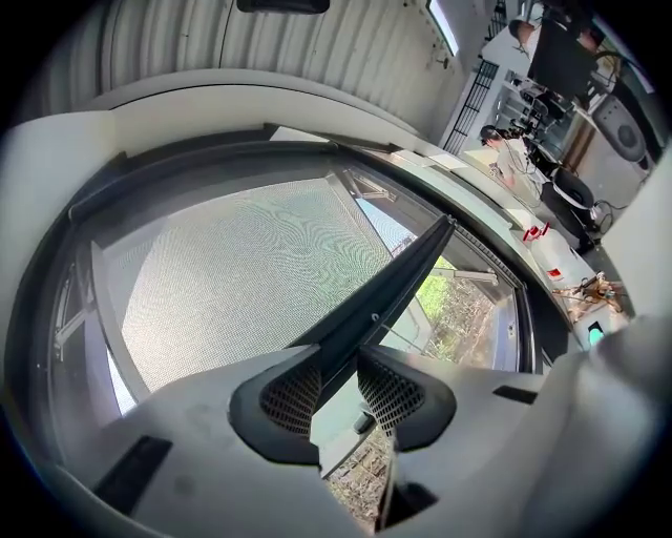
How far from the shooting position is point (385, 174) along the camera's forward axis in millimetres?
466

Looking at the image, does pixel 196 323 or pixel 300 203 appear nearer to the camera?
pixel 196 323

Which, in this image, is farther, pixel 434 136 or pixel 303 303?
pixel 434 136

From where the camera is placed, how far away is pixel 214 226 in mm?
342

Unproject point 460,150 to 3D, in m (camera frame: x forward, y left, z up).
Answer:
(2.898, -3.057, 2.963)

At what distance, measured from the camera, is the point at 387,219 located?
544 mm

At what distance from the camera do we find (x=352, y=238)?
55.7 centimetres

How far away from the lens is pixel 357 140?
1459mm

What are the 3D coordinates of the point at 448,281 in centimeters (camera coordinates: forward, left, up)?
(46.0, -35.7, -4.5)

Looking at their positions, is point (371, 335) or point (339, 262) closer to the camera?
point (371, 335)

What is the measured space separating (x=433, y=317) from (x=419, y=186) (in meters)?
0.466

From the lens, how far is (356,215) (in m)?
0.579

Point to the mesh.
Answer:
[251, 272]

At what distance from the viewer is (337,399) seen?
33.6cm

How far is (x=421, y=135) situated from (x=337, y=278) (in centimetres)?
358.6

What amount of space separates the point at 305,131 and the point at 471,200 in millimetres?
1734

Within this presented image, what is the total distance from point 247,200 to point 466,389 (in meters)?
0.547

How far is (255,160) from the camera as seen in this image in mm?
376
